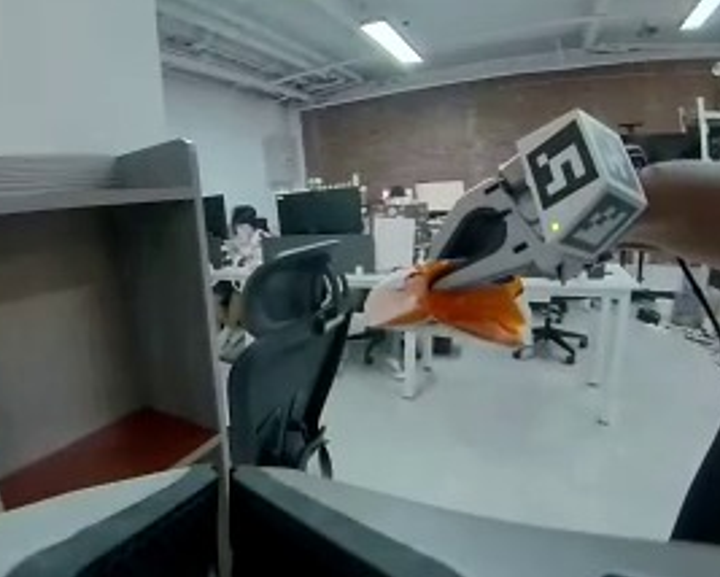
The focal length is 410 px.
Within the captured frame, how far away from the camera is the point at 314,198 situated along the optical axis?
2693mm

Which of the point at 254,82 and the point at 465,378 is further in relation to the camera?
the point at 254,82

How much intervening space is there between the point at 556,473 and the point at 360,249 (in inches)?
63.69

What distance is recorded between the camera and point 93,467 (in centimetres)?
34.0

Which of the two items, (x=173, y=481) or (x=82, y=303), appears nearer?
(x=173, y=481)

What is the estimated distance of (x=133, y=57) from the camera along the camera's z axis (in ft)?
1.378

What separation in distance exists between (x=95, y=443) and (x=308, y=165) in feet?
18.126

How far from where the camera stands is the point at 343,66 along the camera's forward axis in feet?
14.513

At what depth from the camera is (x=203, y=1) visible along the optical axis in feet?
8.027

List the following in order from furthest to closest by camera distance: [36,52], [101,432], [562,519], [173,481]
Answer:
[562,519], [101,432], [36,52], [173,481]

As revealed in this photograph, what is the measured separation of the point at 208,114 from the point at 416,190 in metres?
2.714

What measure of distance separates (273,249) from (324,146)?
3118 mm

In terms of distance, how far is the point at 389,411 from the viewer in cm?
250.8

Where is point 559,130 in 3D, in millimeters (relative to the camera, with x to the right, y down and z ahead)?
(155, -114, 305)

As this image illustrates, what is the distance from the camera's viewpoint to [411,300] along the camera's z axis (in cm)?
40.5

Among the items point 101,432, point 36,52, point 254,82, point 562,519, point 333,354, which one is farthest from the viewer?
point 254,82

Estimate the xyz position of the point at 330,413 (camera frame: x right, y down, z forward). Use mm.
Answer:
(-157, 758, 2458)

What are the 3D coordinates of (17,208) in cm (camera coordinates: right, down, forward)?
(-22.6, -5.5, 20.6)

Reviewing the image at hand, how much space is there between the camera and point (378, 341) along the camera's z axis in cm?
331.0

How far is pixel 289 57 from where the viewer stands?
3812mm

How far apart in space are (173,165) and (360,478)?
5.961ft

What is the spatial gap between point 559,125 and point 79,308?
0.491m

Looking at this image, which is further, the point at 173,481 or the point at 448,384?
the point at 448,384
